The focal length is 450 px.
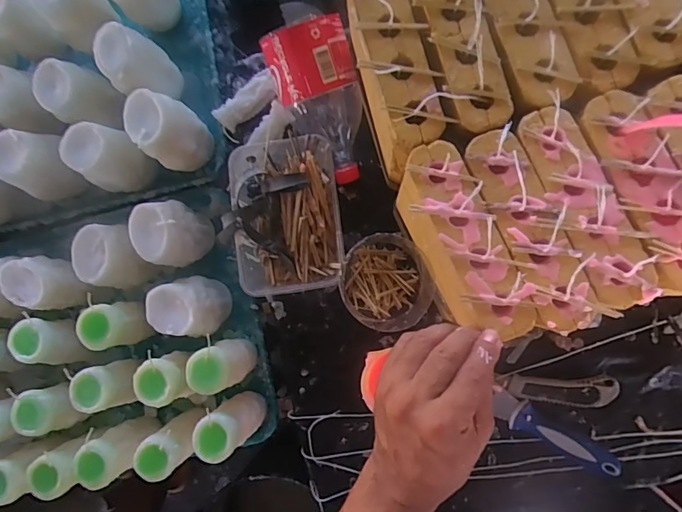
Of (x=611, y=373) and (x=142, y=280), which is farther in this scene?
(x=142, y=280)

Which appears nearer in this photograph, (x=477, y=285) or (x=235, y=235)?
(x=477, y=285)

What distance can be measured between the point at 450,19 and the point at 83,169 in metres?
0.43

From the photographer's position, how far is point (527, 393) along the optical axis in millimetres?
528

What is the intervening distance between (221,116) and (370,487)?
0.44 meters

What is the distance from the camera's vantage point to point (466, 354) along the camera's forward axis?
321 mm

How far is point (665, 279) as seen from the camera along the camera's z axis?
1.106 ft

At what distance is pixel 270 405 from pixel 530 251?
0.40m

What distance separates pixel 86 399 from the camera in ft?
1.73

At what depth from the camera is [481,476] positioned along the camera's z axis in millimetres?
539

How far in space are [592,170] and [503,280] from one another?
108 mm

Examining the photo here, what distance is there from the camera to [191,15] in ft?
2.10

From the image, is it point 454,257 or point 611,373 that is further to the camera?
point 611,373

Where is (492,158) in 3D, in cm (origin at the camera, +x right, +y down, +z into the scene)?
(11.8, -7.6, 35.0)

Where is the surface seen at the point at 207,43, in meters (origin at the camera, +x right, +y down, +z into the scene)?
(-0.183, -0.293, 0.623)

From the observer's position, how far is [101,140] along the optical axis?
0.53 meters

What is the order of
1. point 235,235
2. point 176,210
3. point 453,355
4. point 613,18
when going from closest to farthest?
point 453,355 < point 613,18 < point 235,235 < point 176,210

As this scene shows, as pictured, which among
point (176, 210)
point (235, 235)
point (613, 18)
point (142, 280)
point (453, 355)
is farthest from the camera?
point (142, 280)

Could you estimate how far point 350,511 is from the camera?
34.2 cm

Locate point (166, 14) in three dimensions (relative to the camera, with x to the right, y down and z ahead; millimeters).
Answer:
(-235, -325, 608)

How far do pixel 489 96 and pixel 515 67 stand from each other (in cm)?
3.0

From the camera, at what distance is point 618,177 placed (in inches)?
13.57

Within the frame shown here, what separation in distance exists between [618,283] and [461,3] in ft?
0.81
